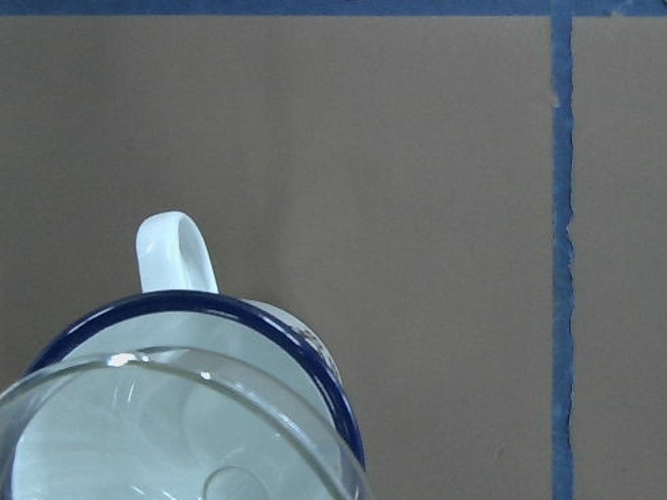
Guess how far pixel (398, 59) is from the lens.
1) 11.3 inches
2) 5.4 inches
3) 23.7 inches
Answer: 1) 11.3 inches
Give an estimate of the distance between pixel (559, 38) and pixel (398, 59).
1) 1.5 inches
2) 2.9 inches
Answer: 2) 2.9 inches
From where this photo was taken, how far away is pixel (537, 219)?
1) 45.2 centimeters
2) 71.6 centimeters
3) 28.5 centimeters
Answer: 3) 28.5 centimeters
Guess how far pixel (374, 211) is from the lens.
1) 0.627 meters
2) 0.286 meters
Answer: 2) 0.286 meters
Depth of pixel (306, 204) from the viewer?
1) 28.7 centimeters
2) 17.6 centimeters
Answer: 1) 28.7 centimeters
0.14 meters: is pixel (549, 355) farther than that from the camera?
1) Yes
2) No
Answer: 1) Yes
